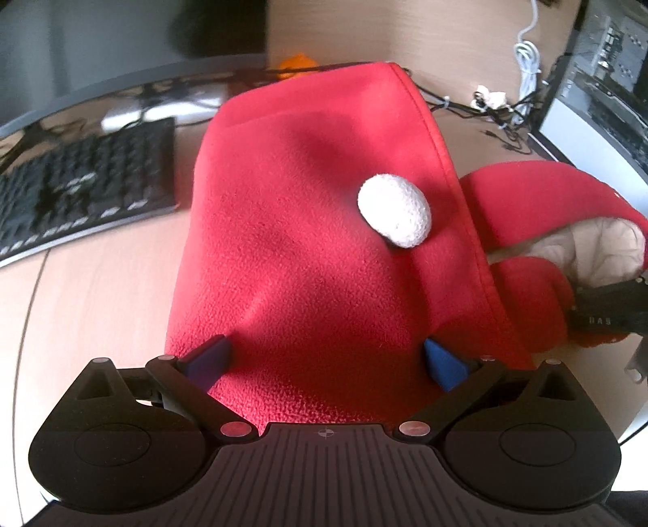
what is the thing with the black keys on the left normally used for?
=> It's for typing and entering commands on a computer.
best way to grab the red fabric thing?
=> pinch a fold of the fleece
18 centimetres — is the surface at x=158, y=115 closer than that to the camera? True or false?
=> false
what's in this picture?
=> A gripper is over a light wood desk with a red fleece item on it that looks like a Santa hat, and there's a keyboard, a monitor, some cables and another gripper around it.
